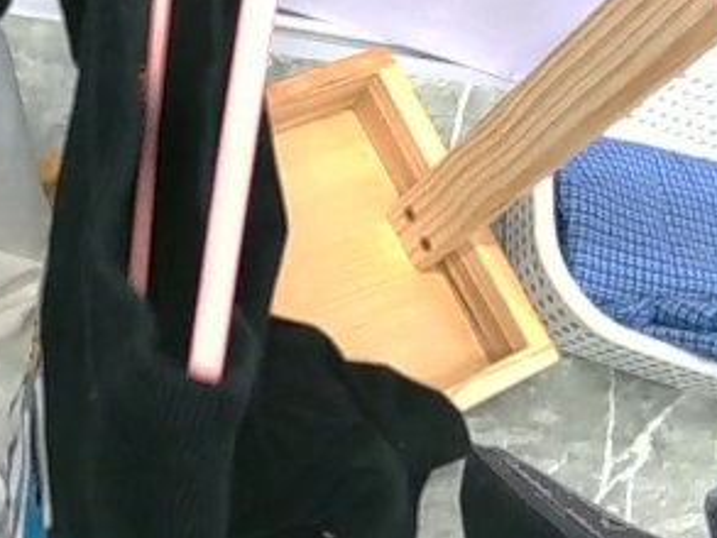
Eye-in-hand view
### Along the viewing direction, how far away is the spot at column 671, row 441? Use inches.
27.5 inches

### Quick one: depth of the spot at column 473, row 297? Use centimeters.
64.6 centimeters

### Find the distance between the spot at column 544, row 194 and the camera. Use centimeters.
61.8 centimeters

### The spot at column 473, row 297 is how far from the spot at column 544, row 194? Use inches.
3.2 inches

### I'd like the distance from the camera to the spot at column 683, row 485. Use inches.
27.1 inches

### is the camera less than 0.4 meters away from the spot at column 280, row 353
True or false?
false

